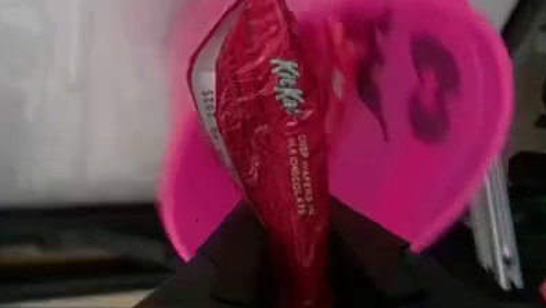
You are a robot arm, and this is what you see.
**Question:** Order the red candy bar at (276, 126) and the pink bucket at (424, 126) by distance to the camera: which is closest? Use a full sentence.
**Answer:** In this photo, of the red candy bar at (276, 126) and the pink bucket at (424, 126), the one closer to the camera is the red candy bar.

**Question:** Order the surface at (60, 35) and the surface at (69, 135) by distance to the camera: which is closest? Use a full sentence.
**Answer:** In this photo, of the surface at (60, 35) and the surface at (69, 135), the one closer to the camera is the surface at (60, 35).

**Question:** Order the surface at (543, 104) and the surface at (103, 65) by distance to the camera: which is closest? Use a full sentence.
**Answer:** In this photo, of the surface at (543, 104) and the surface at (103, 65), the one closer to the camera is the surface at (103, 65).

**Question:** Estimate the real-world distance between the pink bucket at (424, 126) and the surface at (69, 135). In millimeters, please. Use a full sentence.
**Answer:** The real-world distance between the pink bucket at (424, 126) and the surface at (69, 135) is approximately 195 mm.

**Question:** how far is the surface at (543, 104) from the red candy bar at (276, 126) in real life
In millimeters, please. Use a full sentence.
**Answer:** In the real scene, the red candy bar at (276, 126) and the surface at (543, 104) are separated by 1245 mm, point to point.

